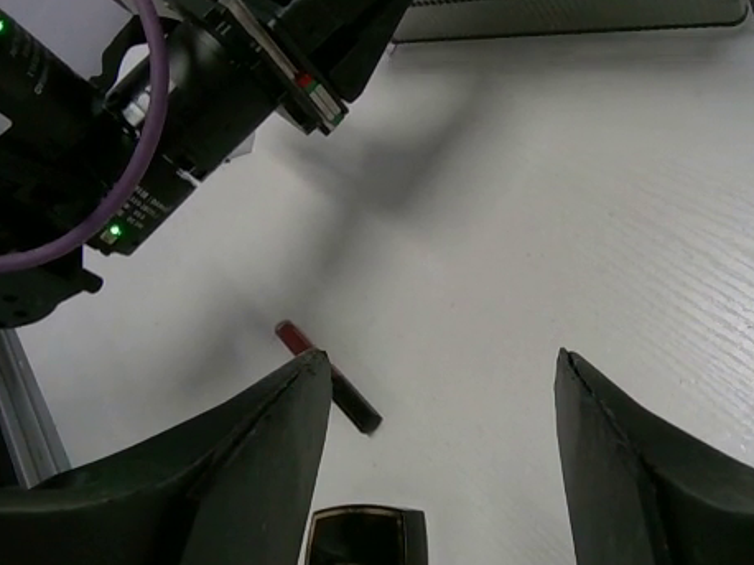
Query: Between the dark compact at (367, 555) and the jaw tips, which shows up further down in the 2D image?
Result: The dark compact at (367, 555)
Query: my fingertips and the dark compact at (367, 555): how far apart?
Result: Approx. 20.5 cm
